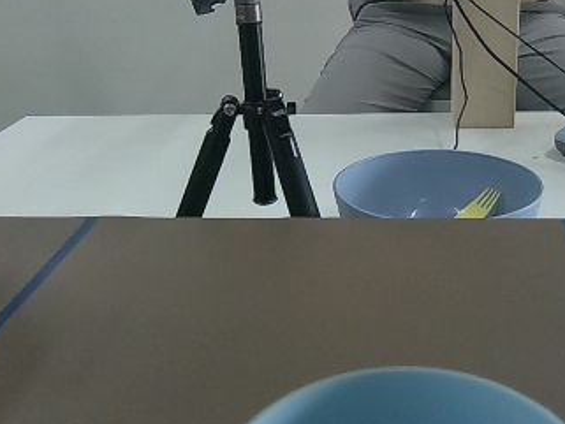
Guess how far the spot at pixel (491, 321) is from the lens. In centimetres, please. 51.7 centimeters
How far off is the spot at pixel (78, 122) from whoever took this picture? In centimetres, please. 135.3 centimeters
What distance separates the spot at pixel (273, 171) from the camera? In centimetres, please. 75.6 centimeters
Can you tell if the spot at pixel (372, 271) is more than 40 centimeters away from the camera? yes
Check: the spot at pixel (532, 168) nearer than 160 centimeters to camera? yes
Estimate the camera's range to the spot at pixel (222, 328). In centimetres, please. 53.1 centimeters
